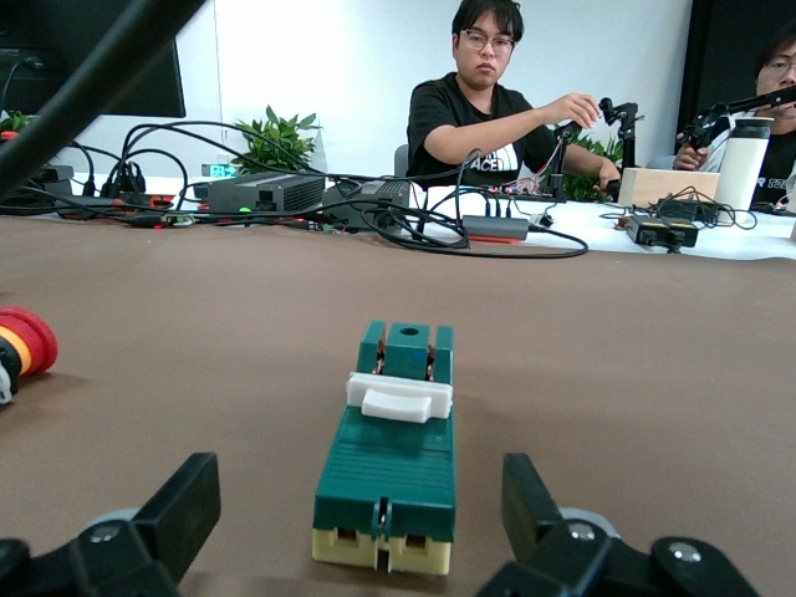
In reality, the switch is 4.3 cm wide.
